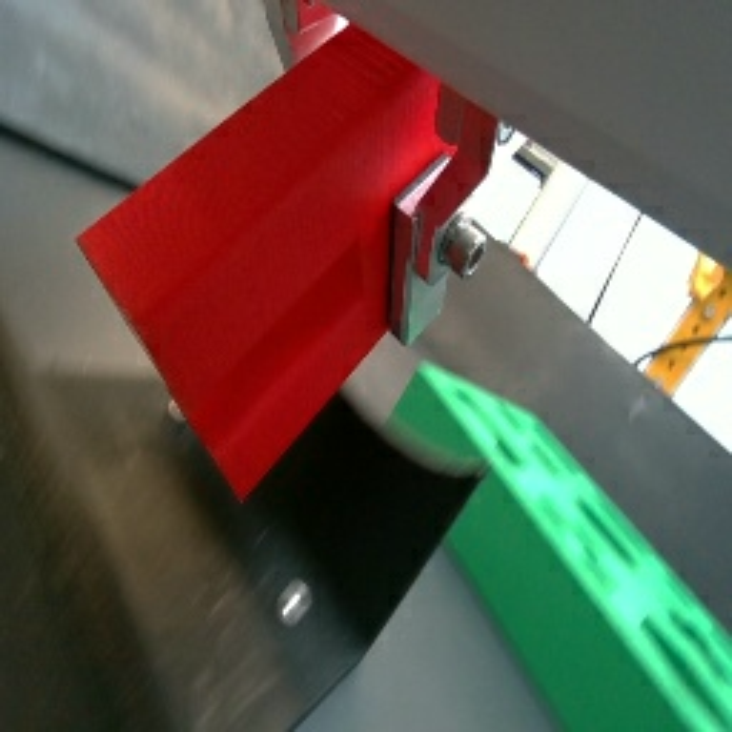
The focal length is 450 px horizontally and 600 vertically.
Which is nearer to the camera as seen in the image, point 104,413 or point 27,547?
point 27,547

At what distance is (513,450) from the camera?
1.013ft

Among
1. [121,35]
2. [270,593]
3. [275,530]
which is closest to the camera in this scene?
[270,593]

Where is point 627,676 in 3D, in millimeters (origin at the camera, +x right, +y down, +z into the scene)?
(125, 107, 204)

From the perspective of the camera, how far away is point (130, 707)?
0.107 m

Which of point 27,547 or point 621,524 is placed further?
point 621,524

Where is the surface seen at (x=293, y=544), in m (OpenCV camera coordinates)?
(-0.025, 0.052, 0.174)

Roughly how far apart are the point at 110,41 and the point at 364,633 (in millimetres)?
338

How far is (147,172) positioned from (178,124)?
5.0 centimetres

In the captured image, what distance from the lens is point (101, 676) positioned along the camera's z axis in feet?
0.359

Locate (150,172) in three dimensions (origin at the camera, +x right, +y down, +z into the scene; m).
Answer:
(-0.155, -0.108, 0.330)

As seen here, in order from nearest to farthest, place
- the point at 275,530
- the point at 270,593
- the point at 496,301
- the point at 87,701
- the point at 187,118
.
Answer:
the point at 87,701, the point at 270,593, the point at 275,530, the point at 187,118, the point at 496,301

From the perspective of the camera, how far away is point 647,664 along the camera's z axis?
0.657 feet

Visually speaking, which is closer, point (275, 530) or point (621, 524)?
point (275, 530)

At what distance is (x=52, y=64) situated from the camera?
0.910 feet

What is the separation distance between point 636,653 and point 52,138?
15.07 inches

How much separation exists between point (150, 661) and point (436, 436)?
0.202 meters

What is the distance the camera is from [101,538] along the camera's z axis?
126 millimetres

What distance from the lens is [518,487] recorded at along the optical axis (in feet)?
0.831

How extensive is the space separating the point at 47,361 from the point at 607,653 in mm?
260

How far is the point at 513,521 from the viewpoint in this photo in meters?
0.247

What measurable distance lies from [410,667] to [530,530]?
97 mm

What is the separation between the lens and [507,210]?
241.1 centimetres
